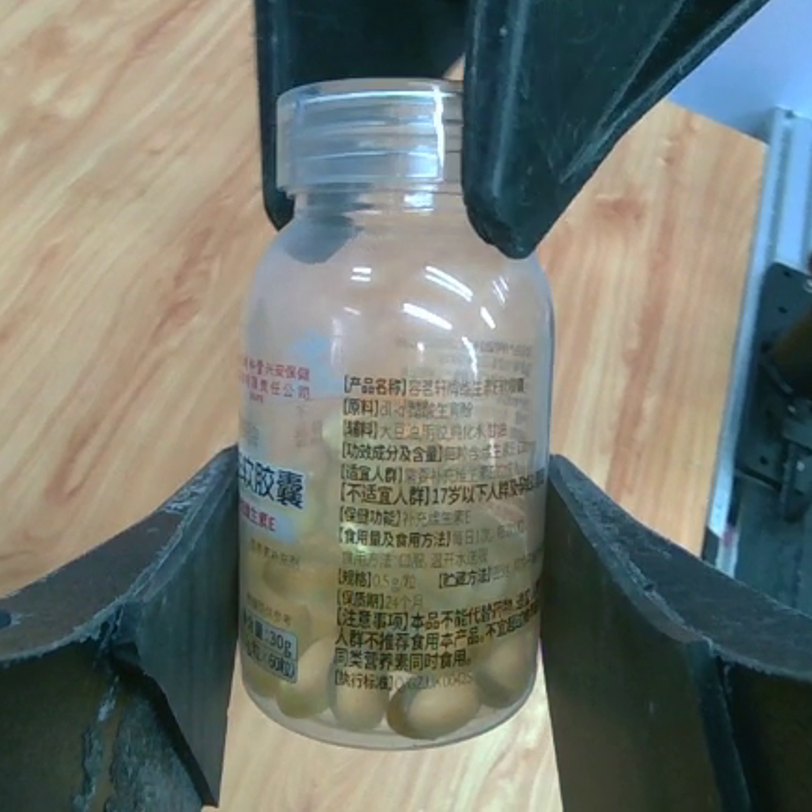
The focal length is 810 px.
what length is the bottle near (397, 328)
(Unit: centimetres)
9.2 cm, roughly.
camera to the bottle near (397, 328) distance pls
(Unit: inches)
It's about 4.3 in away.
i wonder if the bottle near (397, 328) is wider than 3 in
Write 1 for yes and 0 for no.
0
